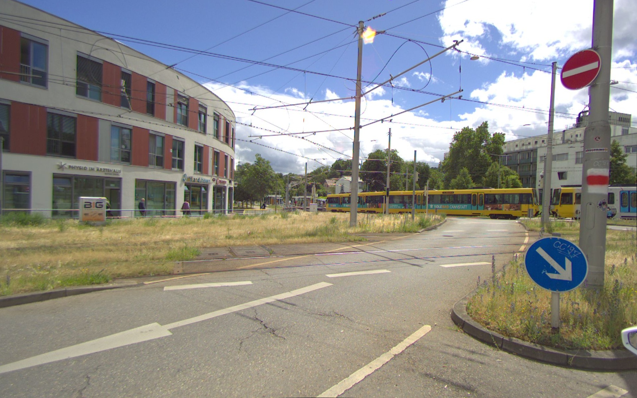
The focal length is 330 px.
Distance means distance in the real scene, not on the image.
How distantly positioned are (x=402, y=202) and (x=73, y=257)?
42.1 meters

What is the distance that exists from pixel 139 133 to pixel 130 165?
2.56 metres

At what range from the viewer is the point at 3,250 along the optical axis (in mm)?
8643

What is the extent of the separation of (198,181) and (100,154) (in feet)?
34.6

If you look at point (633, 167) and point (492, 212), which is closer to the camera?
point (492, 212)

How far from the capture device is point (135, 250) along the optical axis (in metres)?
8.76

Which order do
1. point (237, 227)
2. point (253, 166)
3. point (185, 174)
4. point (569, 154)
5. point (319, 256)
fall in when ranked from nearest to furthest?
1. point (319, 256)
2. point (237, 227)
3. point (185, 174)
4. point (253, 166)
5. point (569, 154)

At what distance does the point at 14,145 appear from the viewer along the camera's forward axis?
62.8 feet

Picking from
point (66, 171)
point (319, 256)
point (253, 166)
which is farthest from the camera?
point (253, 166)

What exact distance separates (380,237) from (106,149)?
2135cm

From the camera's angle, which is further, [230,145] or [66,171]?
[230,145]

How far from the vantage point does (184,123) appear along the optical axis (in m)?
30.7

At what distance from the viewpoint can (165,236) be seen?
39.3ft

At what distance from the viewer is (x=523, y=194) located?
36234 mm

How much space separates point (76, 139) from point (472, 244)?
80.8 ft

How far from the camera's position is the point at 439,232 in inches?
615

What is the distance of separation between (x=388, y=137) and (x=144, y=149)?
2777 centimetres

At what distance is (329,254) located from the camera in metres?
8.61

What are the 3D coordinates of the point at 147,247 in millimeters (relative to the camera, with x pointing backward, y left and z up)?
(-9598, 5089, -1296)

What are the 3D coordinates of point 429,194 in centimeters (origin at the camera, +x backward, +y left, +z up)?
(-4365, -1447, 84)

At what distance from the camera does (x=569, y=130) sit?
235ft

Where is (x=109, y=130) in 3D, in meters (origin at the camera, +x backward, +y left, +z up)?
(-23.74, 15.39, 4.92)

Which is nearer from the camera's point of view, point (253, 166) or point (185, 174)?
point (185, 174)
